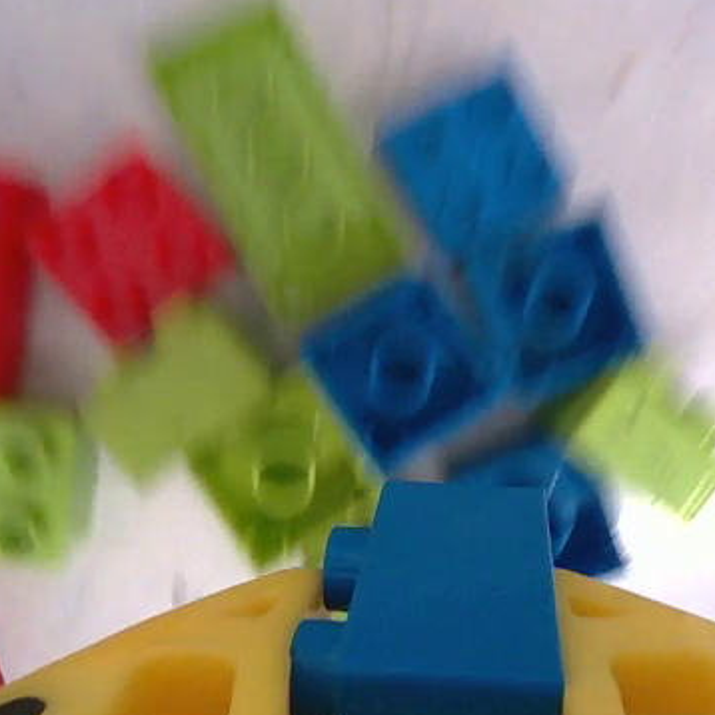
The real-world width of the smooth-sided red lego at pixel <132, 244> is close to 3.0 cm.
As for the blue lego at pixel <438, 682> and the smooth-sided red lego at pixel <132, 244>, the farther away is the smooth-sided red lego.
